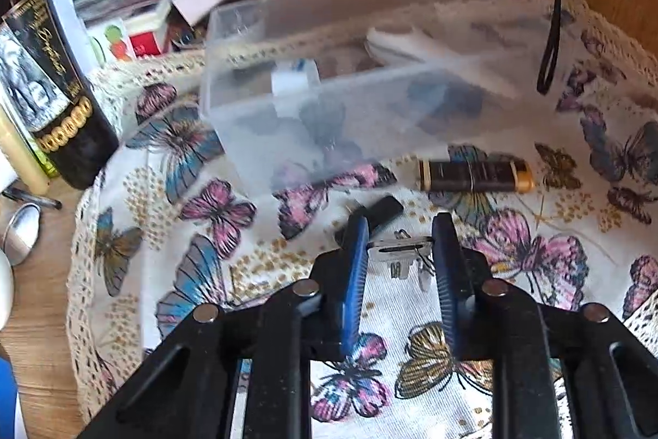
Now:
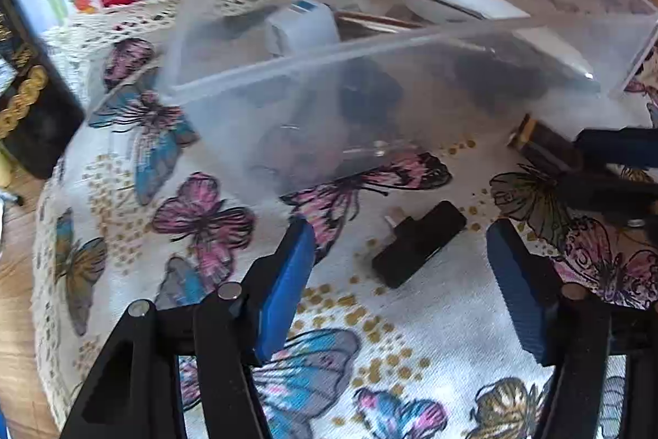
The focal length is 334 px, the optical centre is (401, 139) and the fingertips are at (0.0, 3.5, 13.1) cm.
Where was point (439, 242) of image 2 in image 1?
[383, 223]
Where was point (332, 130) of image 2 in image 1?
[311, 143]
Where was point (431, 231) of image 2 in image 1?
[378, 216]
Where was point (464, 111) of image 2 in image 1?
[410, 132]
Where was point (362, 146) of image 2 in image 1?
[332, 157]
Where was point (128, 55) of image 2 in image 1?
[156, 96]
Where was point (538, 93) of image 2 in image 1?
[472, 115]
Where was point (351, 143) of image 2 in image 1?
[324, 154]
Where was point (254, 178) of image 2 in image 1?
[257, 181]
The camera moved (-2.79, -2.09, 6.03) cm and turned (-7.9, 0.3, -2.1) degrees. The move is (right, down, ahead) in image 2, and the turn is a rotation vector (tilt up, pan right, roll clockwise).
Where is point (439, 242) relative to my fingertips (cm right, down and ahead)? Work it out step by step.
In image 1: (383, 223)
Lens distortion: small
Without the rotation = (383, 223) rotated by (7.9, -0.3, 2.1) degrees = (380, 175)
Disparity in y = 175 - 242 = -67 px
Pixels from centre = 175 - 139 = 36 px
Depth = (focal length * move down - pixels from centre * move ahead) / disparity = (334 * (-2.09) - 36 * 6.03) / (-67) = (-698.06 - 217.08) / (-67) = -915.14 / (-67) = 13.7 cm
Right of the camera ≈ 1.6 cm
Down from the camera ≈ 4.4 cm
Offset = (right, down, depth) - fingertips = (1.6, 4.4, 13.7) - (0.0, 3.5, 13.1) = (1.6, 0.9, 0.6) cm
Between the fingers? maybe
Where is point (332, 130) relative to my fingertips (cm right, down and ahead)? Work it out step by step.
In image 1: (311, 143)
Lens distortion: small
Without the rotation = (311, 143) rotated by (7.9, -0.3, 2.1) degrees = (309, 93)
Disparity in y = 93 - 130 = -37 px
Pixels from centre = 93 - 139 = -46 px
Depth = (focal length * move down - pixels from centre * move ahead) / disparity = (334 * (-2.09) - (-46) * 6.03) / (-37) = (-698.06 - (-277.38)) / (-37) = -420.68 / (-37) = 11.4 cm
Right of the camera = (x - centre x) * depth / focal length = (332 - 401) * 11.4 / 334 = -2.4 cm
Down from the camera = (y - centre y) * depth / focal length = (130 - 139) * 11.4 / 334 = -0.3 cm
Offset = (right, down, depth) - fingertips = (-2.4, -0.3, 11.4) - (0.0, 3.5, 13.1) = (-2.4, -3.8, -1.7) cm
Between the fingers? no
